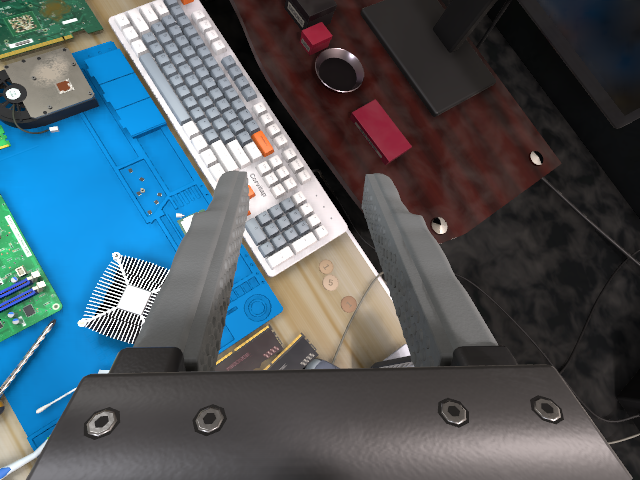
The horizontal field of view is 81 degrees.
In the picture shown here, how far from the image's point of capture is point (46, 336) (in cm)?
41.9

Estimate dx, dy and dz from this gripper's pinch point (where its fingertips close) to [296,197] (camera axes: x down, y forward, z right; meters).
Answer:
(-0.035, 0.339, -0.026)

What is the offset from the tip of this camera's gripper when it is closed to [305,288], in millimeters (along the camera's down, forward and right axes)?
(88, 341, -14)

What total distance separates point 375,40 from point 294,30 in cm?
12.5

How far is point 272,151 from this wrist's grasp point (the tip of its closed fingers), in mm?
370

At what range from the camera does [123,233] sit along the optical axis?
0.466 m

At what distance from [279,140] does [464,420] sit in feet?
1.631

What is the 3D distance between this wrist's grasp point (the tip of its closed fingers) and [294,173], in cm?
36.1

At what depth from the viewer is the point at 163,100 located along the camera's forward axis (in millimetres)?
512

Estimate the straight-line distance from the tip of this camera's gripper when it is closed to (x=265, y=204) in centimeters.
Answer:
34.7

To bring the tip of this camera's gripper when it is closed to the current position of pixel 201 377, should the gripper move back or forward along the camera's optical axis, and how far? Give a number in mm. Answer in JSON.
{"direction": "back", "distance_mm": 106}

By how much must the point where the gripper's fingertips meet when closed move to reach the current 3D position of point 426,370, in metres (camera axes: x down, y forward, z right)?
(0.045, -0.103, 0.024)

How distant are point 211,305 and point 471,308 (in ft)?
0.210

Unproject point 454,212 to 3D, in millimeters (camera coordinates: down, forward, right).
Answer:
(-39, 525, 189)

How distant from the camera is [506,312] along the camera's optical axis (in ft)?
2.208

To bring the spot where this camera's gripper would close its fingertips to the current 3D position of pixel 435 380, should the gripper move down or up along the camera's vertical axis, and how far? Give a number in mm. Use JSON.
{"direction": "down", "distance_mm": 46}

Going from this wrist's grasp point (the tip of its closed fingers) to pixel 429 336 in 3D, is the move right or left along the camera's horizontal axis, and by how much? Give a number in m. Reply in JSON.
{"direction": "right", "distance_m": 0.032}

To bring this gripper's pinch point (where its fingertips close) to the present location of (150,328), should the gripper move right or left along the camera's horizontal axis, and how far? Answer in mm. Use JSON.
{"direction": "left", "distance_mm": 31}

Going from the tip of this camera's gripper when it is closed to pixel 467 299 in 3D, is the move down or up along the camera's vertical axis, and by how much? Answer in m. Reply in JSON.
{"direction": "down", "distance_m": 0.038}

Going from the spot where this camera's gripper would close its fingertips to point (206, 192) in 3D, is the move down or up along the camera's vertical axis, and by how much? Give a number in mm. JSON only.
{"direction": "up", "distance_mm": 41}
